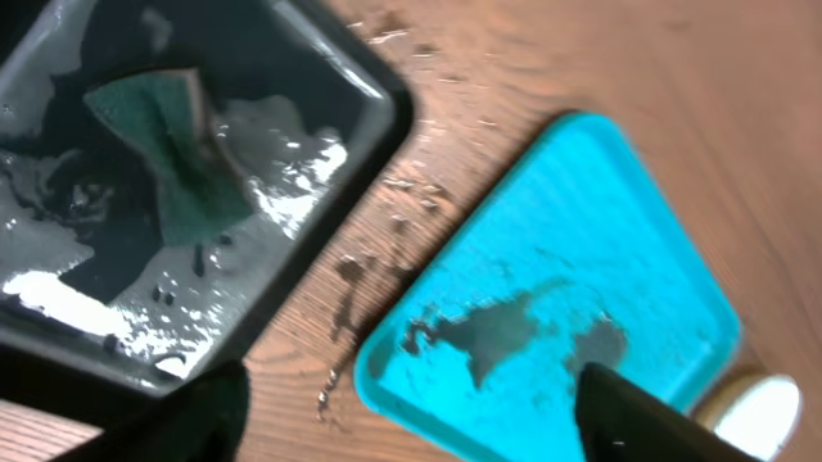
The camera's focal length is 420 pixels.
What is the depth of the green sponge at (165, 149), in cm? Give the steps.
Physical size ~ 9.8 cm
Edge pixels: (135, 74), (203, 241)
Size in the image = sqrt((203 - 135)**2 + (241 - 74)**2) = 180 px
Distance from the camera = focal length * physical size / size in the image = 420 * 9.8 / 180 = 22.9 cm
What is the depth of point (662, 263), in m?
0.42
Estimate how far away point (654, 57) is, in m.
0.34
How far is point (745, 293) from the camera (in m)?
0.50
